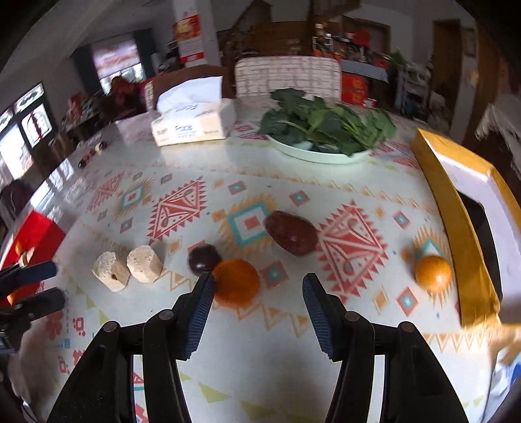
**From what you can see, is the red-brown date located at column 291, row 232 too wide to fit between fingers opened to 1 centimeter? Return a boolean.**
True

**The dark round fruit located at column 204, row 258 is the destination. Which way should the red-brown date located at column 291, row 232 be pushed: left or right?**
left

**Express, in the camera's frame, the shift needed to bring the red-brown date located at column 291, row 232 to the location of the orange located at column 236, row 282: left/right, up/down, forward/back. Give it in cm.**
4 left, 3 down, 3 back

